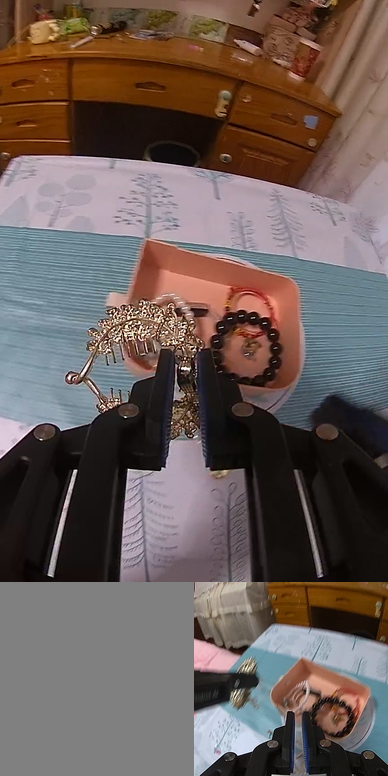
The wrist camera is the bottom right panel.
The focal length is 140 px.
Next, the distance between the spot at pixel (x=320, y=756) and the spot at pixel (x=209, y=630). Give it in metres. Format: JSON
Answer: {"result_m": 2.244}
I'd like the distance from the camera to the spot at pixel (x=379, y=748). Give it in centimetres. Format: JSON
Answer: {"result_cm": 21.2}
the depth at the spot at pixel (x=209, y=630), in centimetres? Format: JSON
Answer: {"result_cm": 176.9}
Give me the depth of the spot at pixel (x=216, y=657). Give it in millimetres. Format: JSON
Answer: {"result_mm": 742}
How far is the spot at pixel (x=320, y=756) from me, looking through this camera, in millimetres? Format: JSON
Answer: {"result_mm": 71}
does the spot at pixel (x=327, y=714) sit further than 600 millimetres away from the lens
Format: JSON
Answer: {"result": false}
